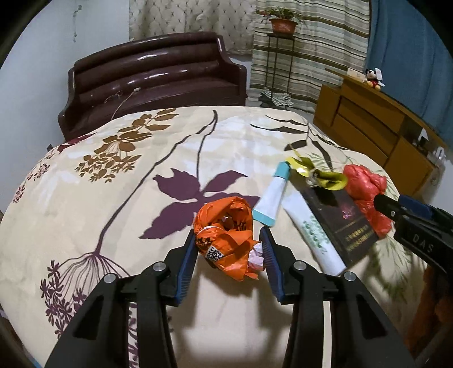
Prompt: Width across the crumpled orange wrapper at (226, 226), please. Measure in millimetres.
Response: 35 millimeters

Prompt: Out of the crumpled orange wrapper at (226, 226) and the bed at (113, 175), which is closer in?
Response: the crumpled orange wrapper

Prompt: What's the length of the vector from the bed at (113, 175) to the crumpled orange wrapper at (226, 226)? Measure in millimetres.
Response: 188 millimeters

